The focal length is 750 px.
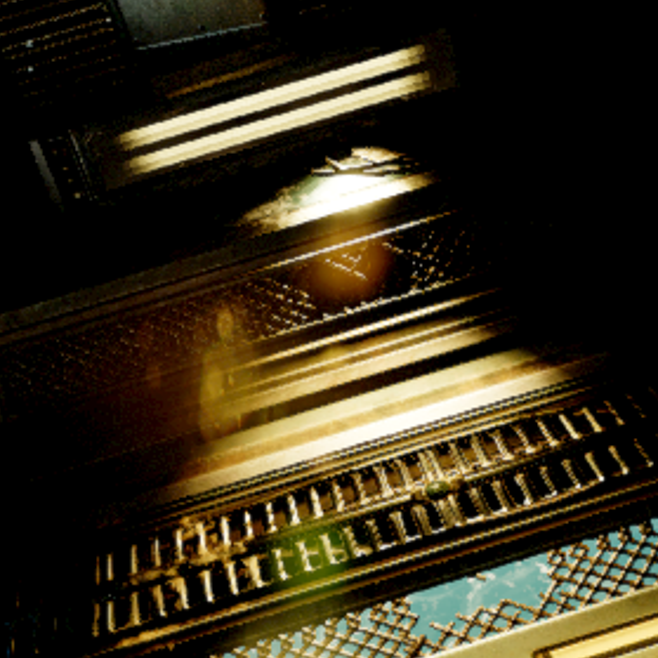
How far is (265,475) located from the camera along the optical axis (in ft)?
8.70

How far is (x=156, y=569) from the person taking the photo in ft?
8.02

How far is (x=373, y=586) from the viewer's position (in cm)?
223

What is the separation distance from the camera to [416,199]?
10.3 feet

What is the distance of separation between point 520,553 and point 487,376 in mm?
772

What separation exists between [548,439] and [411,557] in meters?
0.65

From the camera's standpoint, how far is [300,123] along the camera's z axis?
355 centimetres

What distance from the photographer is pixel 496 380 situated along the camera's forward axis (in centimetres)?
283

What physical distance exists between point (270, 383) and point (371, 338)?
45cm

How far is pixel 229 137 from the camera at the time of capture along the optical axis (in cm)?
352

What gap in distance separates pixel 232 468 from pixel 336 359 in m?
0.63

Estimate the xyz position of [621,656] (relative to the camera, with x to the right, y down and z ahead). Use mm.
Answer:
(766, 863, 1897)

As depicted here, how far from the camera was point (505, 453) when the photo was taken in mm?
2525

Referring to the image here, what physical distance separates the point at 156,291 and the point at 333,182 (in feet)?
2.91

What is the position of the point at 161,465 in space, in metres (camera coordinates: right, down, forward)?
(-0.64, 0.53, 2.84)

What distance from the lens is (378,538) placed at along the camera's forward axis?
7.75 feet

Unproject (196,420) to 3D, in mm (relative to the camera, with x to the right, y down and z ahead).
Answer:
(-526, 380, 2994)
